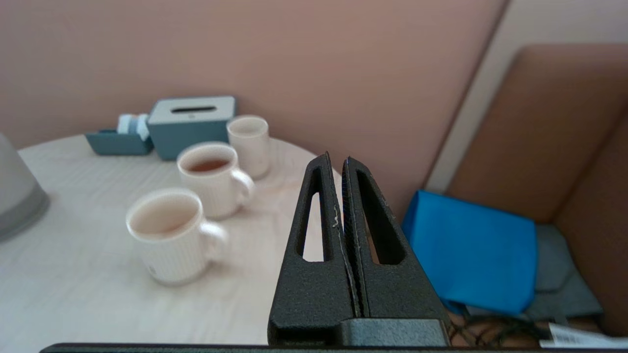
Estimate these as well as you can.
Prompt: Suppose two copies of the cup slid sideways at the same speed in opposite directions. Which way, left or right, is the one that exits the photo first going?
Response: left

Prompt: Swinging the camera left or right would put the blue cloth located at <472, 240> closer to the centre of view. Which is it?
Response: right

